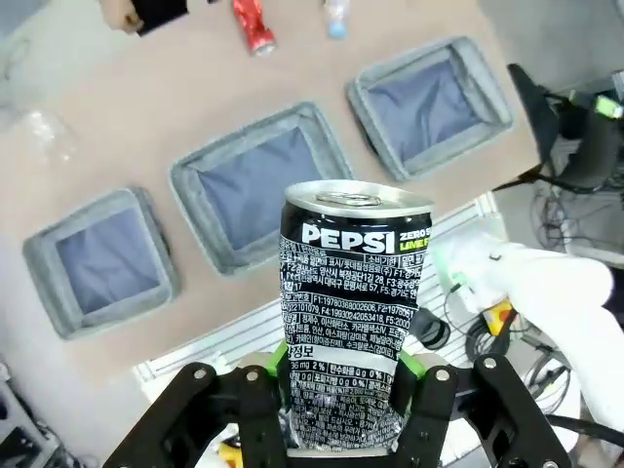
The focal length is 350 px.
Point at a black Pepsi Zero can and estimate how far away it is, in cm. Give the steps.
Position in the image: (351, 292)
Endpoints: (282, 313), (410, 323)
Apparent span = √((410 − 282)² + (323 − 313)²) = 128 px
Actual span ≈ 4.1 cm
Distance = focal length × actual span / apparent span = 350 × 4.1 / 128 = 11.2 cm
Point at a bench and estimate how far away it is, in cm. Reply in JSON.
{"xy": [147, 116], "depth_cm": 59.8}
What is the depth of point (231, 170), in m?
0.63
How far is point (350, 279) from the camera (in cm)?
10.2
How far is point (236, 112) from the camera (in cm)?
62.2
